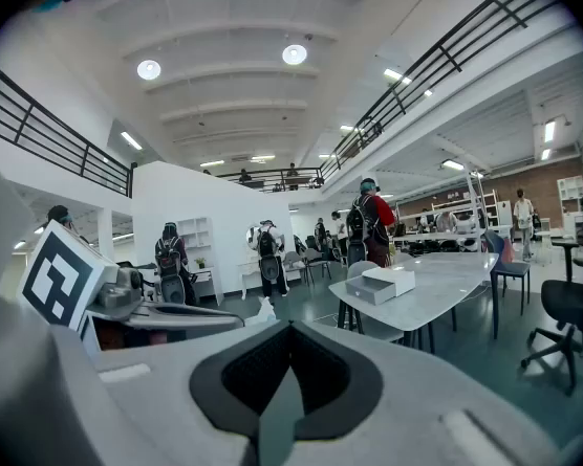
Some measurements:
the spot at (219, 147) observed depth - 592 cm
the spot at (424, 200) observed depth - 478 cm
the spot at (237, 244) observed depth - 358 cm
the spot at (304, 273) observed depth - 367 cm
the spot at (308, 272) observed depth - 383 cm
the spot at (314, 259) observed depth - 378 cm
